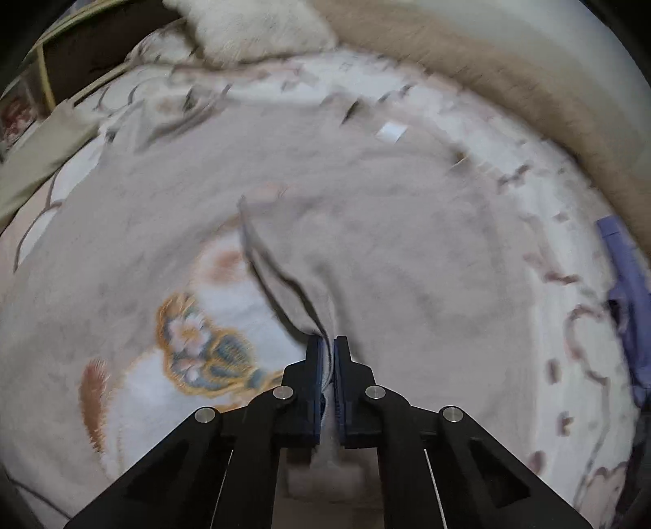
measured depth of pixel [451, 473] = 4.6 cm
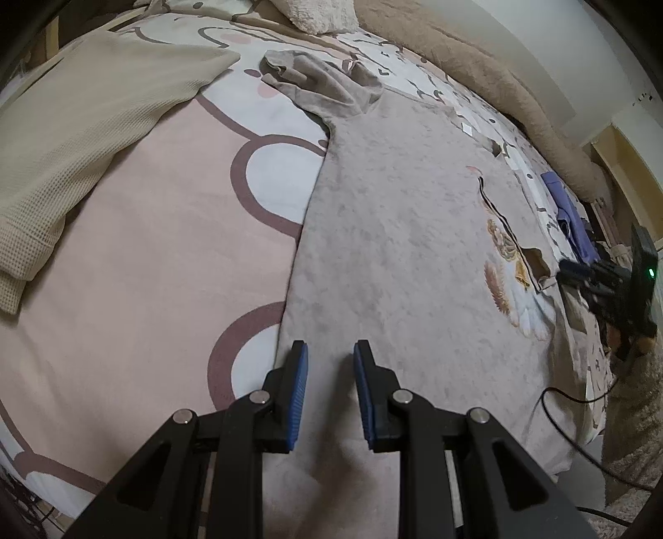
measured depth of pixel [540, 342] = 23.7 cm
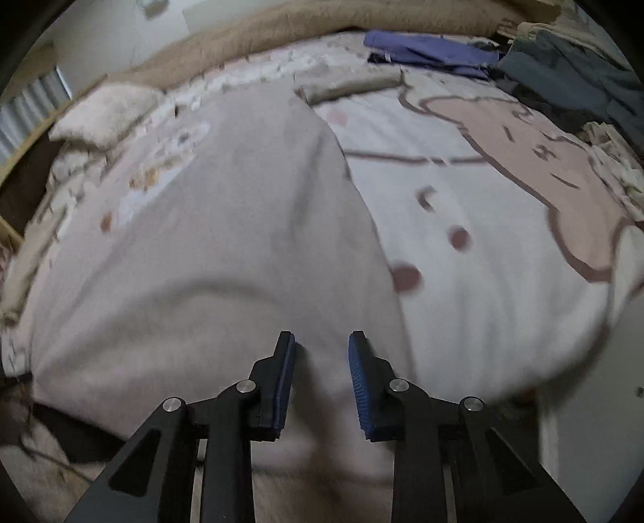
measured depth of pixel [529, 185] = 15.1 cm
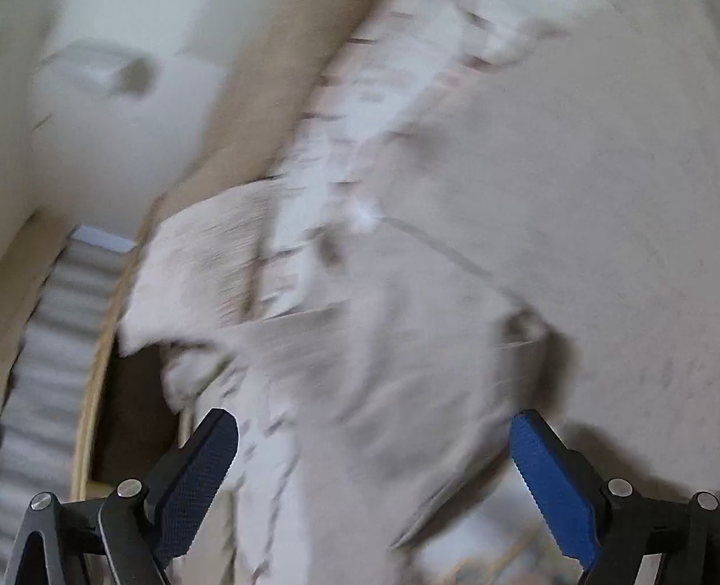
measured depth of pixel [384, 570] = 16.8 cm
